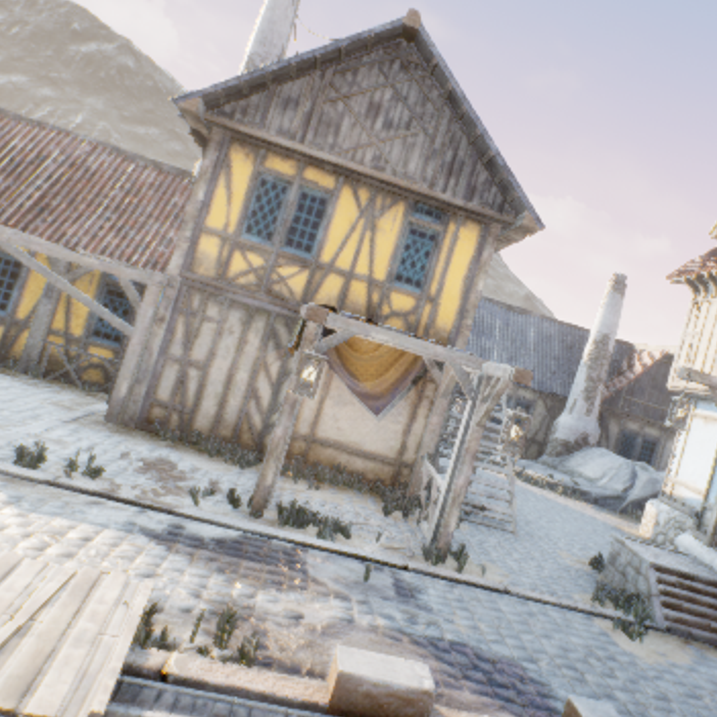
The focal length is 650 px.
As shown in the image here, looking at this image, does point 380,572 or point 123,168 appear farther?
point 123,168

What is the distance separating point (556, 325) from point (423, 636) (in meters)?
21.6

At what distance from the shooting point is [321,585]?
7.52 metres

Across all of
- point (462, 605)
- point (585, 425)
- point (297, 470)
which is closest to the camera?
point (462, 605)

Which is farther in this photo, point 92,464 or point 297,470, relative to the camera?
point 297,470

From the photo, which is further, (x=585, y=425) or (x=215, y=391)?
(x=585, y=425)

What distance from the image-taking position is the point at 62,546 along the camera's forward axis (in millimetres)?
6830

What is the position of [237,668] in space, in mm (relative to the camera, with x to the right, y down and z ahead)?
(-848, 2264, 5030)

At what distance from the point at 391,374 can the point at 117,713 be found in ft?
29.4

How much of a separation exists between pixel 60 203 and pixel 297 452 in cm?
860

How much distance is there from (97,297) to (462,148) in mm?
8965

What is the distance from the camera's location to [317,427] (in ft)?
43.0

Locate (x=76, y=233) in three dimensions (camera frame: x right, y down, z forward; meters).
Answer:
(-6.29, -2.87, 15.69)

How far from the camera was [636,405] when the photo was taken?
2409 centimetres

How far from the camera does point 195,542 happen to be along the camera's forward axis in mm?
7846

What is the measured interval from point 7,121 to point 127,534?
45.8ft

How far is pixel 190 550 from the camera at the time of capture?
24.8 ft

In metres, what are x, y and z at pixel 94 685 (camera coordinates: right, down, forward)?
(-1.57, 1.98, 4.30)

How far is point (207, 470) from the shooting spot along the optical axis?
11256mm

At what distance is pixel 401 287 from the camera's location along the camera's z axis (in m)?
13.0

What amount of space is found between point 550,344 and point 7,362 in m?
18.7

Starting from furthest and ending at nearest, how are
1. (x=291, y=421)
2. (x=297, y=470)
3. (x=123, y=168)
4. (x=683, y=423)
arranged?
(x=123, y=168) > (x=297, y=470) > (x=683, y=423) > (x=291, y=421)

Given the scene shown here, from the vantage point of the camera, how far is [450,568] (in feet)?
30.7
